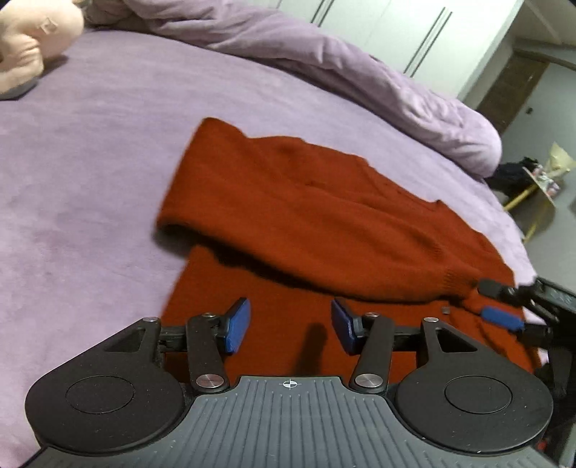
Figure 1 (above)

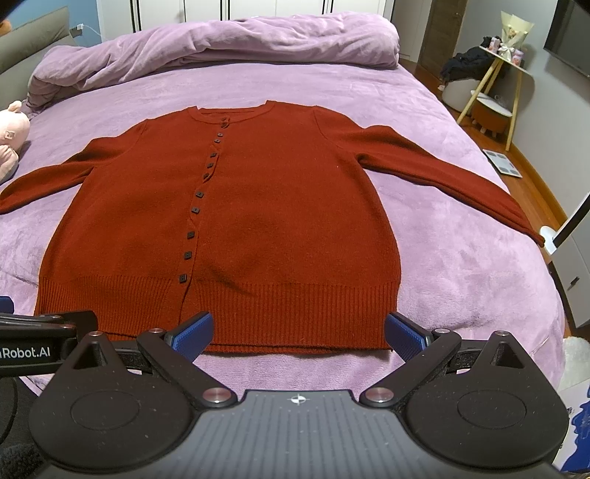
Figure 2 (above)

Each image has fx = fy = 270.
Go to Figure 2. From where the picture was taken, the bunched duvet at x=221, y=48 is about 75.0 centimetres away.
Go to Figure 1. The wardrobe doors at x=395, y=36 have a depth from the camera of 146.3 centimetres.
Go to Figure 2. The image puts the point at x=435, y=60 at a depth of 240.9 centimetres.
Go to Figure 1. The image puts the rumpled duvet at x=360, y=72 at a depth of 65.0 centimetres.
